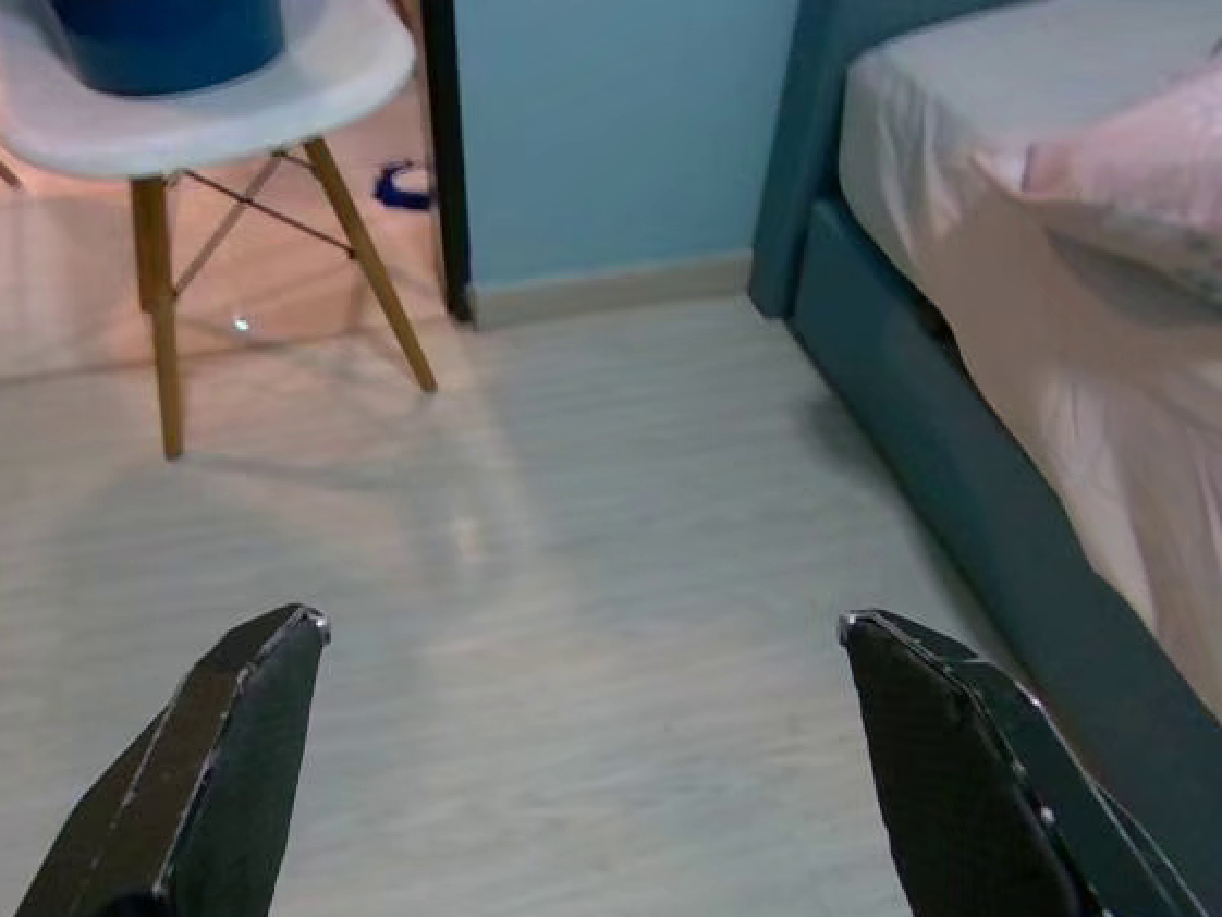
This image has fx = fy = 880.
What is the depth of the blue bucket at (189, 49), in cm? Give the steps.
Actual size ≈ 20.3 cm
Edge pixels: (70, 49), (282, 49)
Apparent size = 282 − 70 = 212 px
Distance from the camera = focal length × actual size ÷ apparent size = 880 × 20.3 ÷ 212 = 84.3 cm
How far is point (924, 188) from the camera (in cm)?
82.2
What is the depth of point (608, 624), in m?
0.953
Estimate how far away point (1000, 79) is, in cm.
82.7
